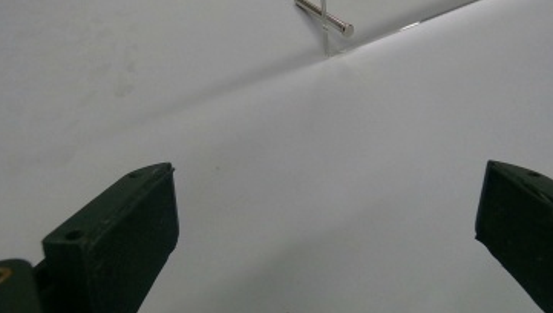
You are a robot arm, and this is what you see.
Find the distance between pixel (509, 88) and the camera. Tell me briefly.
Its depth is about 18.6 cm.
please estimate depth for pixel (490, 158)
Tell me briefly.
Depth: 15.9 cm.
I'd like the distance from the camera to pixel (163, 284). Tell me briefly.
Roughly 14.0 cm.
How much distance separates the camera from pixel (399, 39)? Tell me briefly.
Looks like 22.0 cm.
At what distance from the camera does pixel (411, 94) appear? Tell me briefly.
The camera is 18.9 cm from pixel (411, 94).
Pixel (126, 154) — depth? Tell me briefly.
18.3 cm from the camera.
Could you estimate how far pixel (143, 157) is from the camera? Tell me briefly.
Its depth is about 18.1 cm.
